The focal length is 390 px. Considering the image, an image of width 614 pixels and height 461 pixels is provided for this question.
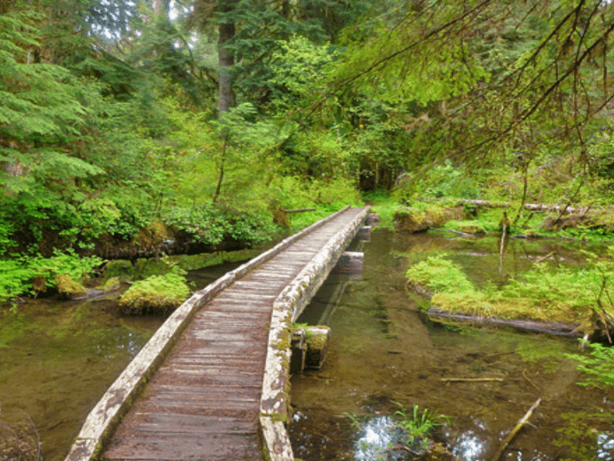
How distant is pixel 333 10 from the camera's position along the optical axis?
69.5 feet

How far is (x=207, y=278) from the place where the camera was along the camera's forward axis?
1162cm

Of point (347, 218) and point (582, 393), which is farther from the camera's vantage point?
point (347, 218)

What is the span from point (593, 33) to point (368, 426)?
15.1 ft

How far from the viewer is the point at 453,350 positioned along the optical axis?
7204 mm

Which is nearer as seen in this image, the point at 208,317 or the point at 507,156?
the point at 507,156

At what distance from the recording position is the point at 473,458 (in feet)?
14.8

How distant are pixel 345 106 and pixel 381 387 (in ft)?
13.9

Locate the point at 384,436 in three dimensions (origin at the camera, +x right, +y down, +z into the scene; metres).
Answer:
(0.94, 2.52, 4.81)

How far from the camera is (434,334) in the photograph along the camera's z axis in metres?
7.93

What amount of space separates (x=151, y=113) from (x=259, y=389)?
54.8 ft

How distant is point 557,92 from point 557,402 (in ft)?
14.9

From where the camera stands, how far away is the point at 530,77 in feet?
11.7

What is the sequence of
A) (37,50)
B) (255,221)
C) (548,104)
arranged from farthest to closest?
(255,221), (37,50), (548,104)

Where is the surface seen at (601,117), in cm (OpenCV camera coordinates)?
(257, -99, 356)

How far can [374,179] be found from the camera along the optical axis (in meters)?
36.3

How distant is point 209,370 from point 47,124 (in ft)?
20.4

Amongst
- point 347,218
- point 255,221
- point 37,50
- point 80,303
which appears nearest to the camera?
point 80,303

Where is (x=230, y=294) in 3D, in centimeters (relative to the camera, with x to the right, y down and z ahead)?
(-148, 124, 742)

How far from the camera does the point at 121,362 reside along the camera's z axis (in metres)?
6.38

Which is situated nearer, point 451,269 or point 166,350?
point 166,350

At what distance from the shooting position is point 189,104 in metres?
24.8

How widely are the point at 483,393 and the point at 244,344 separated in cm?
353
